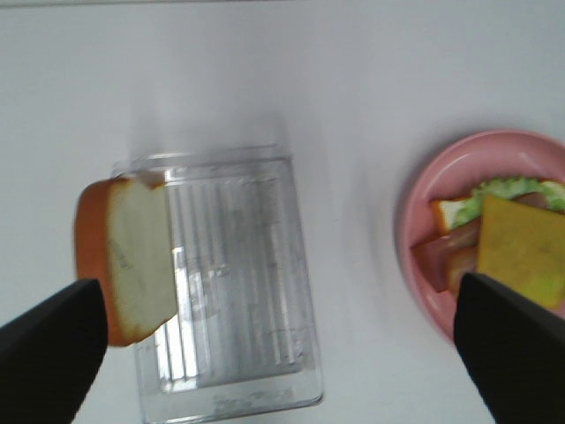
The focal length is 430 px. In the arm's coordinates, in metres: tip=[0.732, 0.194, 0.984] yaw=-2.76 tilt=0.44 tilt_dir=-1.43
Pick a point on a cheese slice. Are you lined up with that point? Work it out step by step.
Cheese slice: at (521, 242)
Where the gripper would land: (240, 246)
Gap right in the picture: about 0.231 m
Gap up in the picture: about 0.009 m
Picture right, in the arm's axes = (cos(yaw), sin(yaw)) = (cos(-2.76), sin(-2.76)) = (-0.928, -0.372)
Picture up, in the arm's axes = (-sin(yaw), cos(yaw)) = (0.372, -0.928)
Move = gap right * picture right + gap up * picture up = 0.231 * (-0.928, -0.372) + 0.009 * (0.372, -0.928) = (-0.211, -0.094) m
New position = tip + move = (0.732, 0.194) + (-0.211, -0.094) = (0.521, 0.100) m
Distance to move = sqrt((-0.211)^2 + (-0.094)^2) = 0.231 m
Lined up (within 0.02 m)? 0.231 >= 0.02, so no
